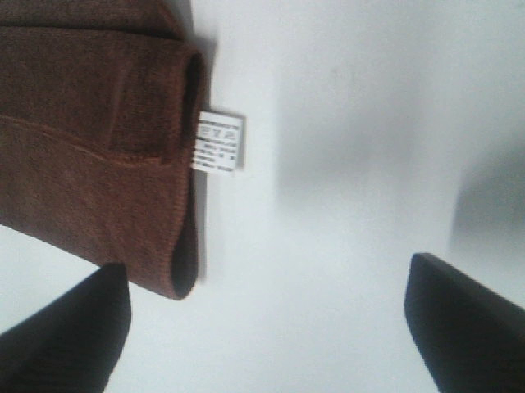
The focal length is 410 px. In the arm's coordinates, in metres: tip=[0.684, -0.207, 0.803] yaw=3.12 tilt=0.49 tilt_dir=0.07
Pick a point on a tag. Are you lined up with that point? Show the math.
Tag: pixel (218, 142)
Where the gripper would land: (326, 211)
Gap right in the picture ~ -0.051 m
Gap up in the picture ~ 0.021 m
Picture right, in the arm's axes = (cos(yaw), sin(yaw)) = (cos(3.12), sin(3.12)) = (-1.000, 0.022)
Picture up, in the arm's axes = (-sin(yaw), cos(yaw)) = (-0.022, -1.000)
Move = gap right * picture right + gap up * picture up = -0.051 * (-1.000, 0.022) + 0.021 * (-0.022, -1.000) = (0.051, -0.022) m
Goal = tip + move = (0.684, -0.207) + (0.051, -0.022) = (0.735, -0.229) m
Length of the move = sqrt(0.051**2 + (-0.022)**2) = 0.056 m
Lined up (within 0.02 m)? 0.056 >= 0.02, so no
